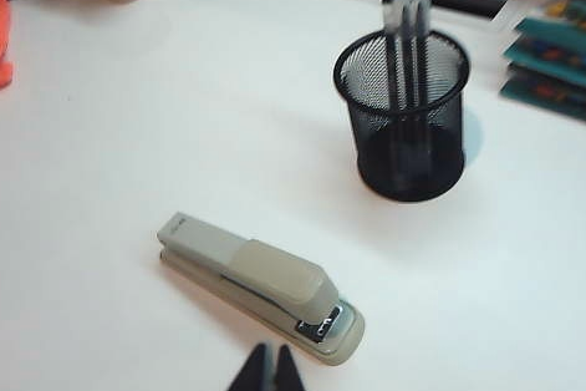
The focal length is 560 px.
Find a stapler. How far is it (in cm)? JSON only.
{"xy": [281, 289], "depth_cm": 32.6}
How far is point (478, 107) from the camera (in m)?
0.473
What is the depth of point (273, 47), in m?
0.583
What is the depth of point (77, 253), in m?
0.443
